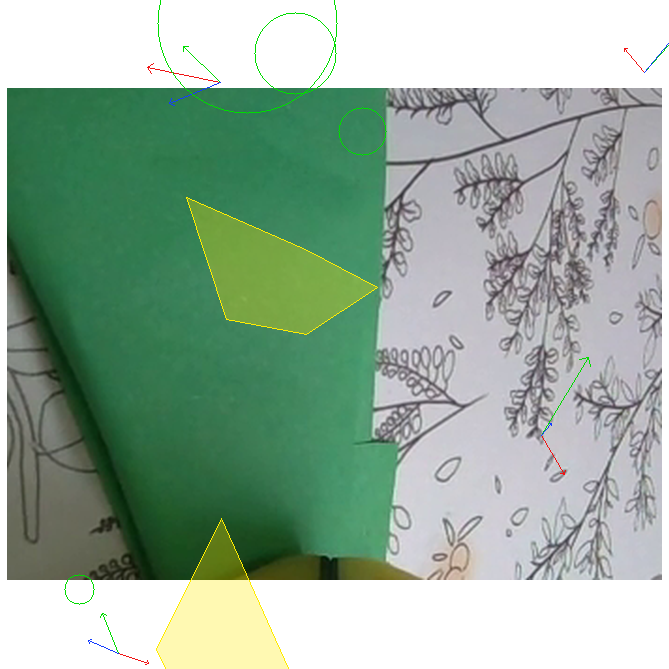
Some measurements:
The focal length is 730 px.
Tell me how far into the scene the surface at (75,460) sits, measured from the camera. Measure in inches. 3.0 inches
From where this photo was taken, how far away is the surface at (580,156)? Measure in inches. 5.7 inches
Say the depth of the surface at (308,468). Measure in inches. 3.8 inches
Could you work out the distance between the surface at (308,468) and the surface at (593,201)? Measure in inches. 3.5 inches
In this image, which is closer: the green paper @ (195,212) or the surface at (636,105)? the green paper @ (195,212)
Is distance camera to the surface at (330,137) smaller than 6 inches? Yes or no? yes
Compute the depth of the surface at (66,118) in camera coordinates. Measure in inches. 2.9 inches
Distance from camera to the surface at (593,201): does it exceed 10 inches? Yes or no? no
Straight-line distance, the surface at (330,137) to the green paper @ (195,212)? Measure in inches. 0.9 inches
